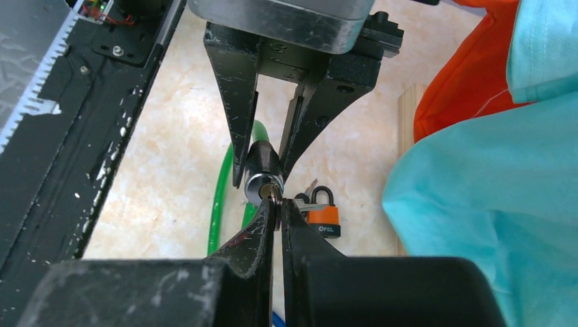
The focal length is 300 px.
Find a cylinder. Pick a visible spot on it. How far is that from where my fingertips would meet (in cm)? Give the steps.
Where the fingertips would meet: pixel (281, 206), depth ~ 14.9 cm
Cylinder: pixel (264, 176), depth ~ 15.3 cm
Forward = object depth - fingertip depth = 15.3 - 14.9 = 0.4 cm
Right of the fingertips ~ -0.9 cm
Down from the fingertips ~ -1.5 cm
Distance = sqrt(forward**2 + right**2 + down**2) = sqrt(0.4**2 + (-0.9)**2 + (-1.5)**2) = 1.8 cm
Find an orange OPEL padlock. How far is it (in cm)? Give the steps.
Position in the image: (322, 218)
Edges: (308, 214), (338, 210)
Span in the image = sqrt((338 - 308)**2 + (214 - 210)**2) = 30 px
Physical span ~ 4.2 cm
Depth = focal length * physical span / span in the image = 300 * 4.2 / 30 = 42.0 cm
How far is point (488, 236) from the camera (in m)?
0.41
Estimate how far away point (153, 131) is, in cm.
39.8
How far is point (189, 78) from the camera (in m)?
0.43
